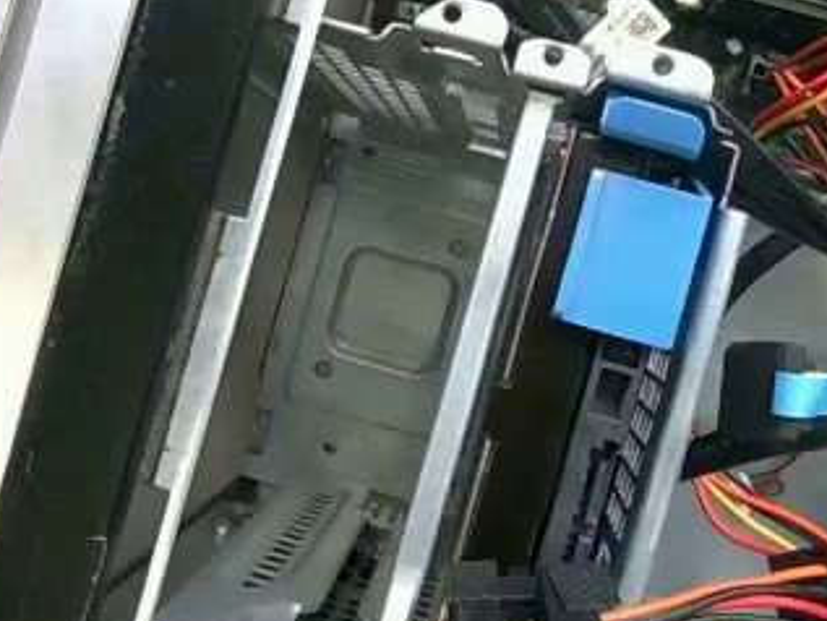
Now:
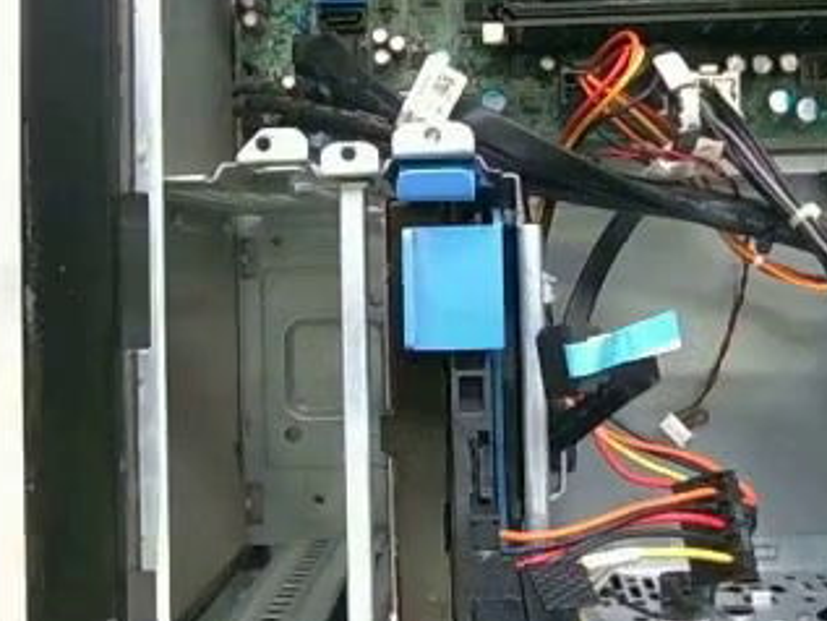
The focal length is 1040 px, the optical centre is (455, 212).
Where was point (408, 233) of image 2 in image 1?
[598, 174]
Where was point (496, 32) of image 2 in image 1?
out of view
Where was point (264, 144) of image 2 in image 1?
[453, 15]
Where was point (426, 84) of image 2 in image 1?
[620, 20]
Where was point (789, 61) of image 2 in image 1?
out of view
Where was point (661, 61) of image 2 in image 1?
out of view
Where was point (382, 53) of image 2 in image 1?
out of view
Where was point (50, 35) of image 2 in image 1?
out of view
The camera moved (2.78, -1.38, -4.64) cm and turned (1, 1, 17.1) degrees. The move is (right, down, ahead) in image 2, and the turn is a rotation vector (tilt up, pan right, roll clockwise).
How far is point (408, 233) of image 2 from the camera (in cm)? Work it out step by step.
Same point in image 1: (598, 174)
Lens distortion: small
Without the rotation = (598, 174) rotated by (-1, -1, -17.1) degrees = (565, 154)
Parallax in x = 565 − 408 = 157 px
Pixels from centre = 565 − 455 = 110 px
Depth = (focal length × move right − pixels from centre × move ahead) / parallax = (1040 × 2.78 − 110 × (-4.64)) / 157 = (2891.2 − (-510.4)) / 157 = 3401.6 / 157 = 21.7 cm
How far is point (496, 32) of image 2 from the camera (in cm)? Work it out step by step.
Same point in image 1: out of view, so can't triangulate
Estimated depth ≈ 33.9 cm
